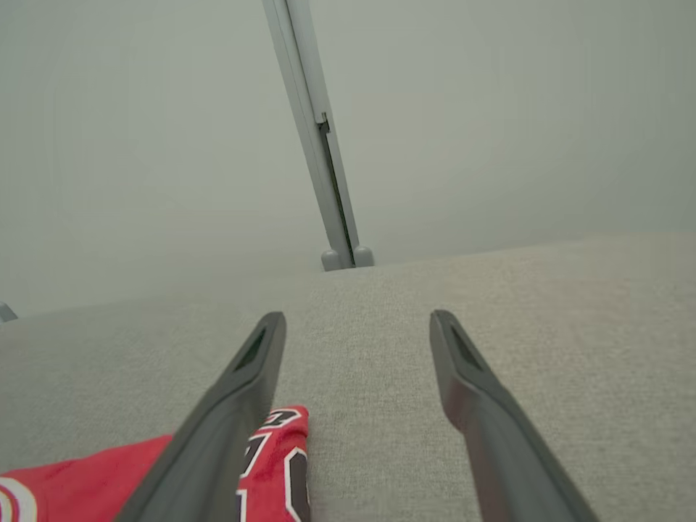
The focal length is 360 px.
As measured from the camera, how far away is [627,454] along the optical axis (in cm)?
17.8

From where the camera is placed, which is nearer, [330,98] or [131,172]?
[330,98]

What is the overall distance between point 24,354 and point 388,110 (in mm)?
620

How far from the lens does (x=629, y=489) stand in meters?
0.164

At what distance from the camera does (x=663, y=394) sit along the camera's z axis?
0.201 m

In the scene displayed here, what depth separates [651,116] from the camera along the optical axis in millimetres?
567

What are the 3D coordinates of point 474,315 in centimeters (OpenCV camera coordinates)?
(10.4, 4.5, 29.4)

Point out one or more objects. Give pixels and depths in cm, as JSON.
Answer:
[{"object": "jersey", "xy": [104, 472], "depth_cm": 21.1}]

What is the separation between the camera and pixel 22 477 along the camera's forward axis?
214 millimetres

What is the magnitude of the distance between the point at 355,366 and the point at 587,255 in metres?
0.264

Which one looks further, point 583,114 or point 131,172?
point 131,172

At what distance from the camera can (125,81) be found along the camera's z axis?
25.25 inches

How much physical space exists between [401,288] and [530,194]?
44.0cm

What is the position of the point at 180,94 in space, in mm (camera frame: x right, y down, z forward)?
(-306, -304, 644)

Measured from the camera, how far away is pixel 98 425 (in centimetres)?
26.9

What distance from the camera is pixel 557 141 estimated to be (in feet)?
1.988

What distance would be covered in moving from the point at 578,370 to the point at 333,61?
0.570 meters

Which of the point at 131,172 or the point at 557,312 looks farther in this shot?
the point at 131,172
